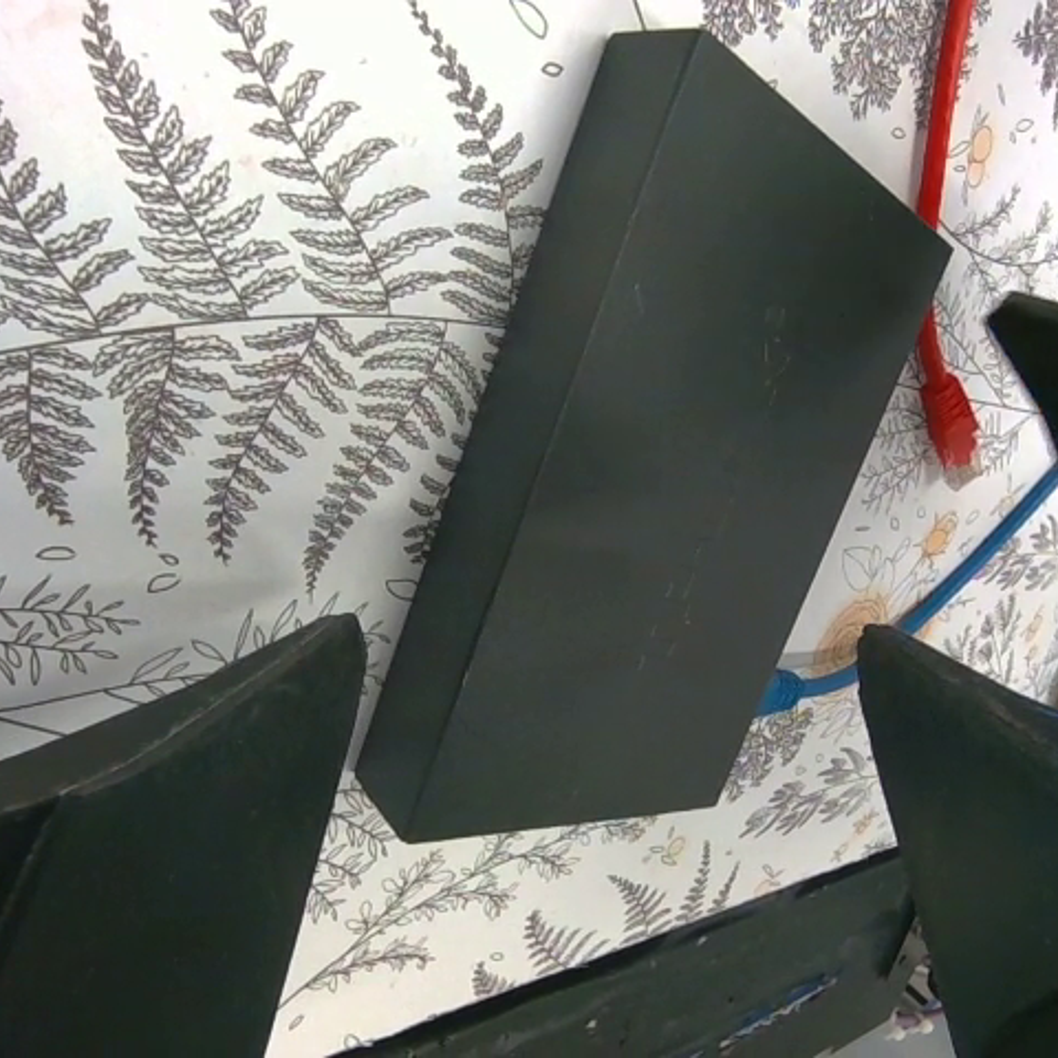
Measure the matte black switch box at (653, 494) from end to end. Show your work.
Physical size ≈ 15.6 cm
Opposite edges: (536, 824), (792, 106)
Size in the image = √((792 - 536)² + (824 - 106)²) = 762 px
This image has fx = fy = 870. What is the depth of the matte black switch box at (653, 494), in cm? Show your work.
Depth = focal length × physical size / size in the image = 870 × 15.6 / 762 = 17.8 cm
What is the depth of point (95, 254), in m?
0.12
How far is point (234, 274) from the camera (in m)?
0.14
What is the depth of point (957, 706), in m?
0.11
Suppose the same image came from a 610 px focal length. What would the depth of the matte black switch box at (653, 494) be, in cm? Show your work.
Depth = focal length × physical size / size in the image = 610 × 15.6 / 762 = 12.5 cm
